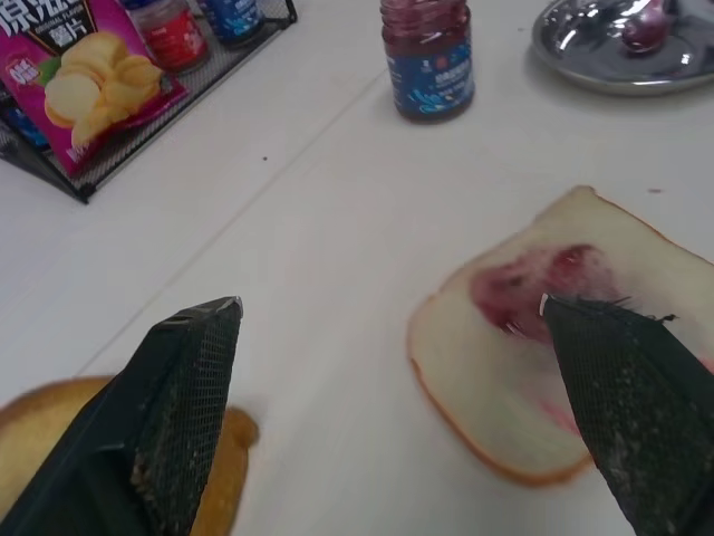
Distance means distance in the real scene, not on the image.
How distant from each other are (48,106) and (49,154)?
0.051 meters

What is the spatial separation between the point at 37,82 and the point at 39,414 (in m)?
0.262

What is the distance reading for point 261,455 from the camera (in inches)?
7.74

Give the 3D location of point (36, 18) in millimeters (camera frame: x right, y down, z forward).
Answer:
(-228, -180, 309)

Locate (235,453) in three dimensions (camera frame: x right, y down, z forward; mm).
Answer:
(-53, 80, 191)

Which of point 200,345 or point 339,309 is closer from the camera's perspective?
point 200,345

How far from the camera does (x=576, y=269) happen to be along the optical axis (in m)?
0.201

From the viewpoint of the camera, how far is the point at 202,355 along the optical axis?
78 millimetres

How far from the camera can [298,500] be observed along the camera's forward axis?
0.592 feet

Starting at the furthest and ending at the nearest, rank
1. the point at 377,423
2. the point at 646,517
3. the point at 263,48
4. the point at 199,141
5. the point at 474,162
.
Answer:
the point at 263,48 → the point at 199,141 → the point at 474,162 → the point at 377,423 → the point at 646,517

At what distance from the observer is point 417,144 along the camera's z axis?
29.9 centimetres

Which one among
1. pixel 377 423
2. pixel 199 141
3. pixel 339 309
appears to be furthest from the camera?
pixel 199 141

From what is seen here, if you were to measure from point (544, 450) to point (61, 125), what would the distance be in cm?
40.4

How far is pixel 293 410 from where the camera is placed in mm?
205

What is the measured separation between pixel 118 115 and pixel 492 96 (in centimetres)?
31.2

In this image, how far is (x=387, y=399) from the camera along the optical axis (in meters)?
0.197

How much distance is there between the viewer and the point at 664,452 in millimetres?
64

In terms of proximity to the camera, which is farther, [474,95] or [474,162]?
[474,95]

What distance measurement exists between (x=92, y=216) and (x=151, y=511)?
13.93 inches

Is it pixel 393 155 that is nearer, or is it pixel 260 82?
pixel 393 155

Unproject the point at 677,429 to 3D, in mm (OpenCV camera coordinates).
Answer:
(45, 22, 62)

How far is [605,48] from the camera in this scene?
30.8 centimetres

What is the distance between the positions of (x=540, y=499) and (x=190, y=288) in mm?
217
